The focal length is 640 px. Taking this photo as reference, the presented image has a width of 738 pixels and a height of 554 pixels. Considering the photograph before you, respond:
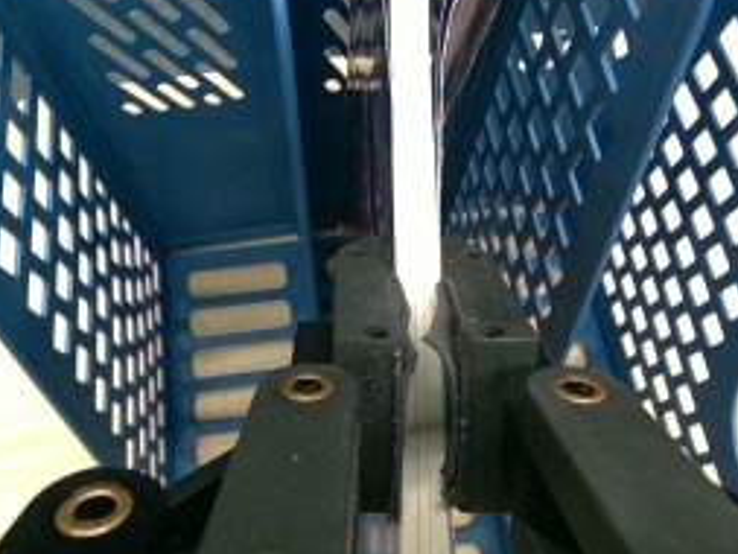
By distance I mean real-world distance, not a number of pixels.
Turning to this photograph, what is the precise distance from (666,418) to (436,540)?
0.272m

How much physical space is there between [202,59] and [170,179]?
8.7cm

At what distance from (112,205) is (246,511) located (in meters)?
0.250

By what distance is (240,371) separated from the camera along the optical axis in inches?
13.98

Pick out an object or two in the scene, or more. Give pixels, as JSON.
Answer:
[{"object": "magazine", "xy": [409, 129]}]

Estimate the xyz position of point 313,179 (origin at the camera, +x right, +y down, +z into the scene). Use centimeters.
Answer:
(-2.9, -5.1, 32.8)

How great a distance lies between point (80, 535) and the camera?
56mm

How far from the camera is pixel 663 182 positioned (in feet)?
0.997

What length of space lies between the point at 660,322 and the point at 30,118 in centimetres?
29.6

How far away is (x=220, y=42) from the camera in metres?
0.229

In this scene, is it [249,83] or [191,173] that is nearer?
[249,83]

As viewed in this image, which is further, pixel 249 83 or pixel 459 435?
pixel 249 83

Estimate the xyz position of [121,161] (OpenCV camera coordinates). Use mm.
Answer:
(-114, -53, 286)

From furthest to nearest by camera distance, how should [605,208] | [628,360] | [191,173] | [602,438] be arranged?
[628,360] > [191,173] > [605,208] > [602,438]

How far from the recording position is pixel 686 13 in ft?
0.423

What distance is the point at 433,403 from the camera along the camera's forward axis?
8.8 cm

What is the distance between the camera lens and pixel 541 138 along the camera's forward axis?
0.215 metres

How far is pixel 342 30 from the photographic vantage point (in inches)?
9.17
